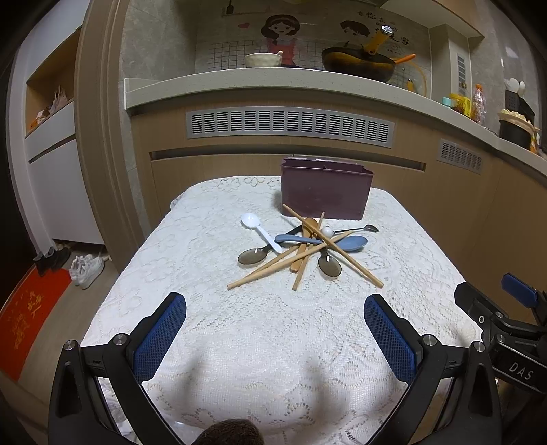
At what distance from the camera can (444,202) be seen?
23.51 inches

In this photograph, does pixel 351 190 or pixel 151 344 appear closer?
pixel 151 344

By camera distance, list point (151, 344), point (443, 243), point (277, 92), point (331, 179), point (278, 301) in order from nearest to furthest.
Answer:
point (151, 344)
point (278, 301)
point (331, 179)
point (277, 92)
point (443, 243)

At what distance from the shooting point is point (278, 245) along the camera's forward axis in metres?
0.340

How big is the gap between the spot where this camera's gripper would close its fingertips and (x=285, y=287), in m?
0.150

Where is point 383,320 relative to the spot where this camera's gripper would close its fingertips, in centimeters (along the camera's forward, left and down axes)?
(-4.8, -5.1, 0.7)

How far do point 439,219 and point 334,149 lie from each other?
1.699 ft

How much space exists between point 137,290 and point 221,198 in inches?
12.41

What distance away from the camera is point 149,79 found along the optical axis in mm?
495

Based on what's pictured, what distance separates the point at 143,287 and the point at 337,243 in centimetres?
31.9

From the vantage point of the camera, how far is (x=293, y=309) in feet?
0.796

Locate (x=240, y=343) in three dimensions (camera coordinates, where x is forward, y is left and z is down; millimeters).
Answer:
(202, 37, 120)

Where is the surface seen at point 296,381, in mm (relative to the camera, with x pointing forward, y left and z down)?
(165, -22, 144)

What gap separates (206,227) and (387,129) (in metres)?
0.552

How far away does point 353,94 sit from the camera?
0.434 meters

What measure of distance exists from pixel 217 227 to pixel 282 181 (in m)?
0.155

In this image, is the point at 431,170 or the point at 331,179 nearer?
the point at 331,179

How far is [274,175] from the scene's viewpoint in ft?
1.940

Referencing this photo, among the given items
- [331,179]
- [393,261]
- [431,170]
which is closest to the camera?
[393,261]

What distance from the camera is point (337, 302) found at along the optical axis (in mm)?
250

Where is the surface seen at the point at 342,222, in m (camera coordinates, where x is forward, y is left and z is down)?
(0.423, -0.143, -0.019)

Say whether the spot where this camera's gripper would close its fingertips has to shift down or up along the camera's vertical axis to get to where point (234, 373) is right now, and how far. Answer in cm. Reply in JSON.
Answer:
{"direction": "down", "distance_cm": 10.6}

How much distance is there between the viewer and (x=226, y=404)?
142 millimetres

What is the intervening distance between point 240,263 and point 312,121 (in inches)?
16.60

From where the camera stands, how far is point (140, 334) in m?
0.067

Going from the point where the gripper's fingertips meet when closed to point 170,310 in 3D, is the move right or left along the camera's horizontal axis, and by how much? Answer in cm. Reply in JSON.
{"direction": "left", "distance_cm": 5.1}

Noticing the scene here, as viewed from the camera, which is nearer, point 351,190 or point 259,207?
point 351,190
